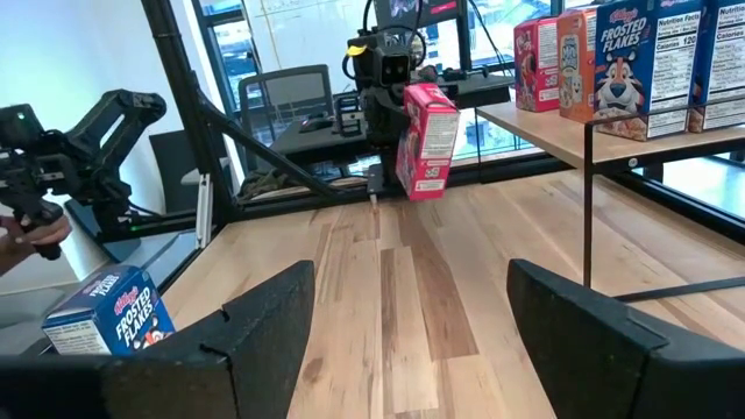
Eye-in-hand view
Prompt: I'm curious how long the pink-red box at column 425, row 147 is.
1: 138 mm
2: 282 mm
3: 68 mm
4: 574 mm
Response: 1

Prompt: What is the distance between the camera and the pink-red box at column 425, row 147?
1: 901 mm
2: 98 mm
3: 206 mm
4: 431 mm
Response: 4

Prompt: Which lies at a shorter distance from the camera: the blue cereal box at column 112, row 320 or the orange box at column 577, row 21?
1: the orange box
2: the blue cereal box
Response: 2

